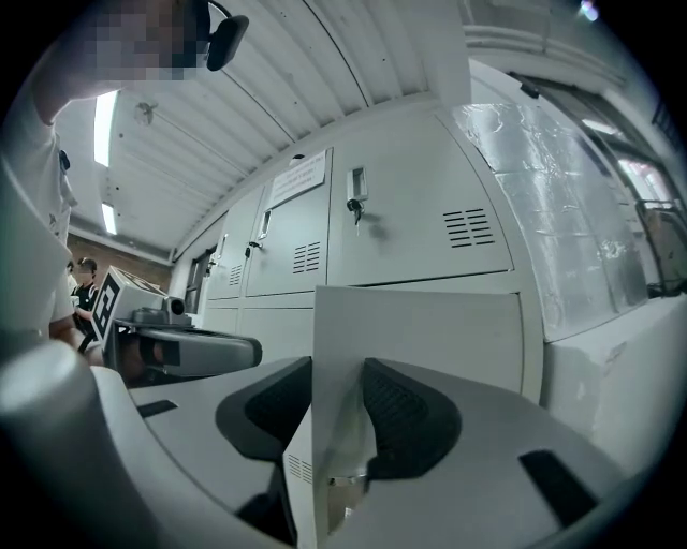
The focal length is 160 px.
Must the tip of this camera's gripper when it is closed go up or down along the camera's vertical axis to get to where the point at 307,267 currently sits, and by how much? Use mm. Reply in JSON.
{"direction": "up", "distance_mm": 78}

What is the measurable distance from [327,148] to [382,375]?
0.544 meters

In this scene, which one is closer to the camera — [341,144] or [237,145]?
[341,144]

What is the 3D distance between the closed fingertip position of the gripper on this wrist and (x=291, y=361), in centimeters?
2.6

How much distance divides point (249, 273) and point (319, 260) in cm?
23.6

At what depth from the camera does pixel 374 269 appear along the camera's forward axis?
0.805ft

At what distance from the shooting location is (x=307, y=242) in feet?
1.087

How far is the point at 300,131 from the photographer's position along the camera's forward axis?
43.43 inches

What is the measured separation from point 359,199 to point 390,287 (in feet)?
0.586

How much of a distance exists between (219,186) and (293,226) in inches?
83.51

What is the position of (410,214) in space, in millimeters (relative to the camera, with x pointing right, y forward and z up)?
(114, 238, 105)

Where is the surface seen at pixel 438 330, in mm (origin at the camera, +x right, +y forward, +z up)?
(76, 111, -39)

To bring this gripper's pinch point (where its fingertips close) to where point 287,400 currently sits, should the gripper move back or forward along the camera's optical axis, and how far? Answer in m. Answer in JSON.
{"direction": "back", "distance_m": 0.029}

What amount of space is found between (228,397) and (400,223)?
0.911ft

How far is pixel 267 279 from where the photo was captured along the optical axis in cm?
36.7

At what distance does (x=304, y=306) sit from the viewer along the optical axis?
11.61 inches

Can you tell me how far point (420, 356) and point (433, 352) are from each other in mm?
11

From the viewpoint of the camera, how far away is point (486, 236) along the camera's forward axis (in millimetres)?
178

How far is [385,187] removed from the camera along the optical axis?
272 millimetres

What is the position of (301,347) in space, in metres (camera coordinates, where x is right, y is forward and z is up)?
(-0.069, 0.276, -0.121)

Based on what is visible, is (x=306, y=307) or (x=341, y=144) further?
(x=341, y=144)

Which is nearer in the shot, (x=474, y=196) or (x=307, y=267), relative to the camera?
(x=474, y=196)

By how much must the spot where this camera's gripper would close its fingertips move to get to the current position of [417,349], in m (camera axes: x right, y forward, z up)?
(0.065, 0.004, 0.001)

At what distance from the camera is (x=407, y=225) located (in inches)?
9.32

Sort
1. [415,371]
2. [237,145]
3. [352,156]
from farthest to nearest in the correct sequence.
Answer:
[237,145]
[352,156]
[415,371]

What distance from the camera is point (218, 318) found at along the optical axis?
1.485 ft

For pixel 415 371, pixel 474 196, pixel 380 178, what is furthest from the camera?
pixel 380 178
